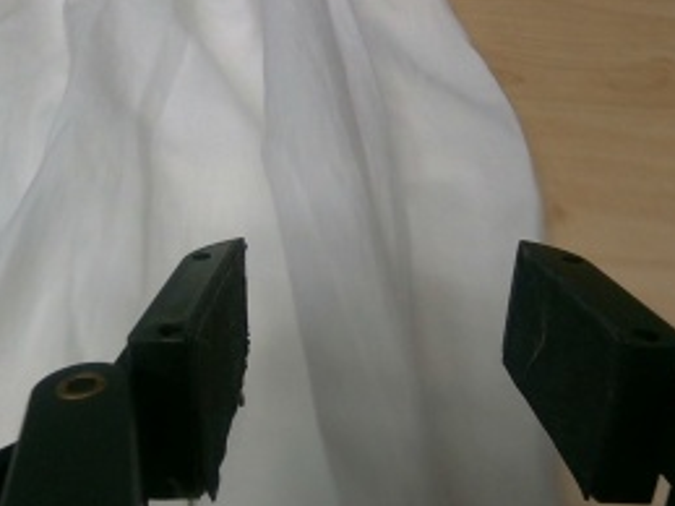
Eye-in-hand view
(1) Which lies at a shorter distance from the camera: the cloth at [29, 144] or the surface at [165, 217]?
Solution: the surface at [165, 217]
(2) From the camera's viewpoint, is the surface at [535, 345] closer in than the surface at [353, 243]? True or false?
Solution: true
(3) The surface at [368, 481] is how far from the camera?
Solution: 5.3 in
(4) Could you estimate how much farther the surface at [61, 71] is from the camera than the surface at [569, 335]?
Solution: 6.2 in
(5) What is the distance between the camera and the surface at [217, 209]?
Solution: 7.2 in
